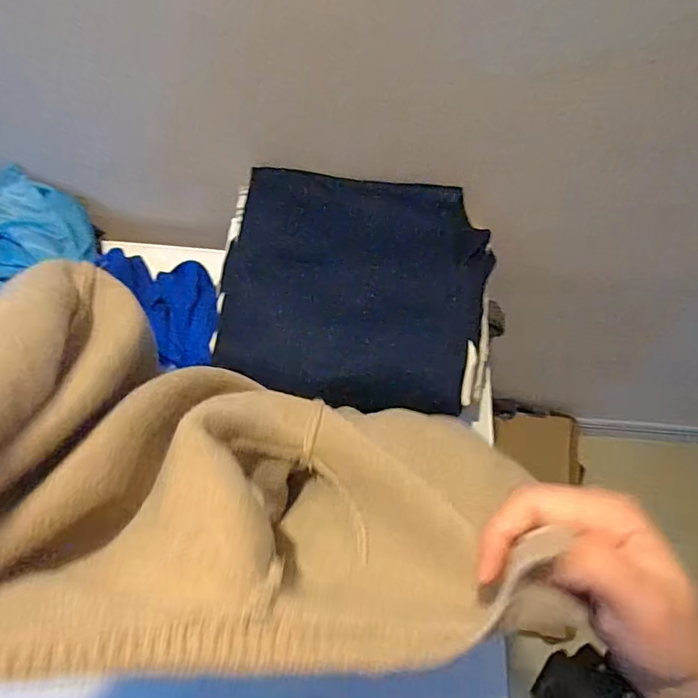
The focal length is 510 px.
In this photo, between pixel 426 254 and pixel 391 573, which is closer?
pixel 391 573

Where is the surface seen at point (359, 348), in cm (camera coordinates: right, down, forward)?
(1.3, -0.1, 58.8)

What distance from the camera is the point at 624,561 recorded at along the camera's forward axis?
0.206 meters

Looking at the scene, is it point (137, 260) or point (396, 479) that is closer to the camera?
point (396, 479)

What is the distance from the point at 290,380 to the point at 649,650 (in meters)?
0.423

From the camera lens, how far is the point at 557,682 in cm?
25.9

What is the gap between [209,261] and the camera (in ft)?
2.402

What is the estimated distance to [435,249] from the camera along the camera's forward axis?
59.8cm

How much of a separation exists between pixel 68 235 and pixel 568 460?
3.751ft

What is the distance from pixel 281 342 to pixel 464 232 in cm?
25.1

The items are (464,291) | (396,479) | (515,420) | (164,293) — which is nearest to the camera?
(396,479)

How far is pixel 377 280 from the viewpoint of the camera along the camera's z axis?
603 millimetres

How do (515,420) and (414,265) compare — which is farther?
(515,420)

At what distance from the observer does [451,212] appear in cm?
61.8

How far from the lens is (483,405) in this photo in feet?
2.362

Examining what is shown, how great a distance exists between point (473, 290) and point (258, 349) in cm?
25.2

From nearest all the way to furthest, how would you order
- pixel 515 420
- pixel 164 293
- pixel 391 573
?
pixel 391 573
pixel 164 293
pixel 515 420

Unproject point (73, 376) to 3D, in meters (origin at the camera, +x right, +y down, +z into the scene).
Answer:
(-0.171, 0.017, 0.316)

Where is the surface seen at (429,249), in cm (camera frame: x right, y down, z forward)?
(9.5, -11.7, 59.9)

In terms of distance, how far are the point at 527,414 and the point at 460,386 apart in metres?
0.773

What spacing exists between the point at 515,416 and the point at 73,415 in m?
1.132

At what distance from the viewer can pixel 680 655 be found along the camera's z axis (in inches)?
8.22

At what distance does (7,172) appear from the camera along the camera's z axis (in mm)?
645
